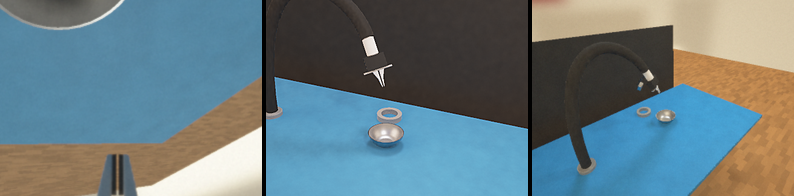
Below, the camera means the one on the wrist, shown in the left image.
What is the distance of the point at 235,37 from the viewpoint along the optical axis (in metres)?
0.498

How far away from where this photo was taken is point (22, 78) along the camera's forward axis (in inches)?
16.31

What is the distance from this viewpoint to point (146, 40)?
1.409 ft

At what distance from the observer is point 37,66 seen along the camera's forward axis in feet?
1.315

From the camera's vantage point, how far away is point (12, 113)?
1.591ft

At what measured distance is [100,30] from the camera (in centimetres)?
38.0

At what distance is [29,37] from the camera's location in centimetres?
35.1

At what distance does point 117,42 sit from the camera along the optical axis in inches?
16.21
